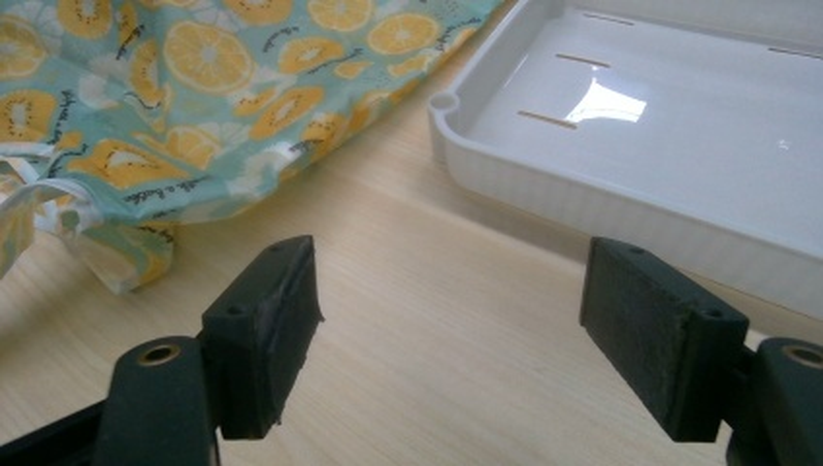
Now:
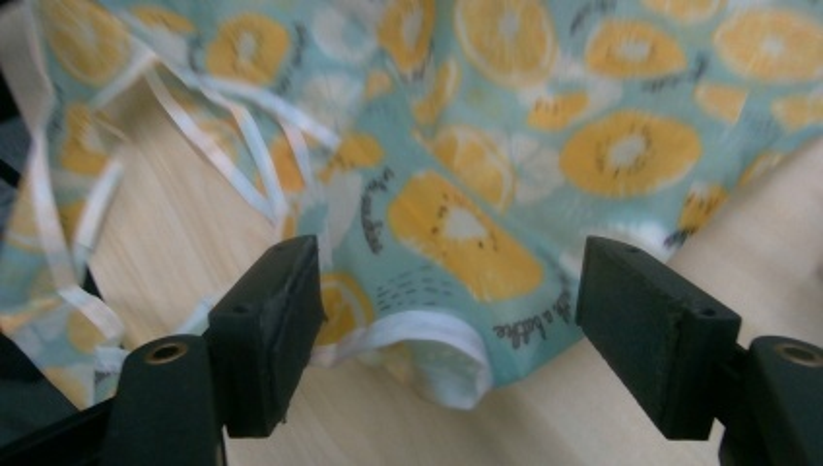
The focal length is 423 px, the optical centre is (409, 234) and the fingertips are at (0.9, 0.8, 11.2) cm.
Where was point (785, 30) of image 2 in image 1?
[410, 23]
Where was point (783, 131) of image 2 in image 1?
[392, 77]
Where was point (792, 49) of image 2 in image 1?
[414, 33]
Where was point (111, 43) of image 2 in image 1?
out of view
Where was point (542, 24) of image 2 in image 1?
[239, 50]
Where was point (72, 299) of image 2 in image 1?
out of view
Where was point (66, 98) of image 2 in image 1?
out of view
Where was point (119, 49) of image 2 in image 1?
out of view
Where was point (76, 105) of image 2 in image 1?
out of view
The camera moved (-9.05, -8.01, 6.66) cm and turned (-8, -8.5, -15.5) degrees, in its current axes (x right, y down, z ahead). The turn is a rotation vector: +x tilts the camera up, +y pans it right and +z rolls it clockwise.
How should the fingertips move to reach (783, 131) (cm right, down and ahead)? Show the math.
Same point in image 1: (392, 77)
Lens distortion: small
Without the rotation = (392, 77) rotated by (8, 8.5, 15.5) degrees = (510, 14)
Parallax in x = 510 - 783 = -273 px
Pixels from centre = 510 - 409 = 101 px
Depth = (focal length × move right - pixels from centre × move ahead) / parallax = (423 × (-9.05) - 101 × 6.66) / (-273) = (-3828.15 - 672.66) / (-273) = -4500.81 / (-273) = 16.5 cm
Right of the camera = (x - centre x) × depth / focal length = (783 - 409) × 16.5 / 423 = 14.6 cm
Down from the camera = (y - centre y) × depth / focal length = (131 - 234) × 16.5 / 423 = -4.0 cm
From the fingertips = (right, down, depth) - fingertips = (14.6, -4.0, 16.5) - (0.9, 0.8, 11.2) = (13.7, -4.8, 5.3) cm
Between the fingers? no
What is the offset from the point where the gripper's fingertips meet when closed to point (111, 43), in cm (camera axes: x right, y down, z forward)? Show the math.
Same point in image 1: out of view, so can't triangulate
Depth ≈ 21.0 cm
Right of the camera ≈ -15.0 cm
Down from the camera ≈ -9.6 cm
From the fingertips = (right, down, depth) - fingertips = (-15.0, -9.6, 21.0) - (0.9, 0.8, 11.2) = (-15.9, -10.4, 9.8) cm
Between the fingers? no
